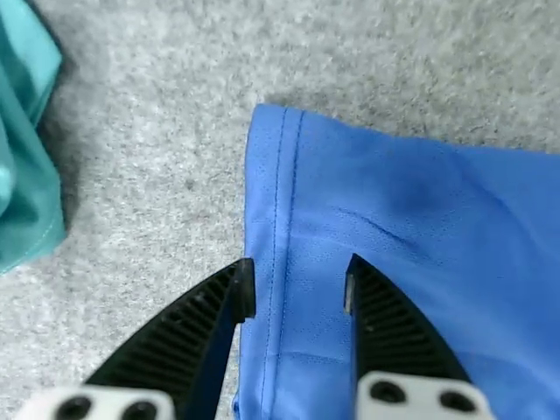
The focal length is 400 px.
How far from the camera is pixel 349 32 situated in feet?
0.426

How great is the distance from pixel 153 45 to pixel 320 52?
55mm

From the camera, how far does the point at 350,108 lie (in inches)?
5.57

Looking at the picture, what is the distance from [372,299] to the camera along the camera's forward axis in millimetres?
106

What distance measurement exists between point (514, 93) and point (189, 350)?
0.442 feet

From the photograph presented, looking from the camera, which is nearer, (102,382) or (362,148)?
(102,382)

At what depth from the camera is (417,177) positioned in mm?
144

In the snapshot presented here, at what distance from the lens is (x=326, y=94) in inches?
5.48

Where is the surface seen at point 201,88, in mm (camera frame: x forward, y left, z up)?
(138, 24, 41)

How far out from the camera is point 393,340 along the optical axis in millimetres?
90

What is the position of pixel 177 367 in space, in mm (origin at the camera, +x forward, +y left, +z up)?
(84, 20, -34)

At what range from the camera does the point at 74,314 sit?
0.623 feet

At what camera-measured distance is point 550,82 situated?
0.449 ft

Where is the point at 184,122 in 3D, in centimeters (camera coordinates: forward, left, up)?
(14.4, 3.1, 3.0)

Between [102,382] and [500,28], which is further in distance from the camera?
[500,28]

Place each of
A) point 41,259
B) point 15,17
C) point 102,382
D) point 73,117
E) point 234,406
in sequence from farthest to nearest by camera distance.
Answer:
point 234,406
point 41,259
point 73,117
point 15,17
point 102,382

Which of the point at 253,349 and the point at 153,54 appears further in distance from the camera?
the point at 253,349

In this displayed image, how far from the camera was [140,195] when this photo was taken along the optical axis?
158mm

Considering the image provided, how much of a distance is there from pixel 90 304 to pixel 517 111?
0.194 metres

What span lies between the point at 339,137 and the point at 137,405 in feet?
0.348

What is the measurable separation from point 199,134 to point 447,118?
0.090 metres

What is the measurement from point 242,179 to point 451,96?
0.081m

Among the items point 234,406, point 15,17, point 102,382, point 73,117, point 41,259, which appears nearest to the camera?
point 102,382
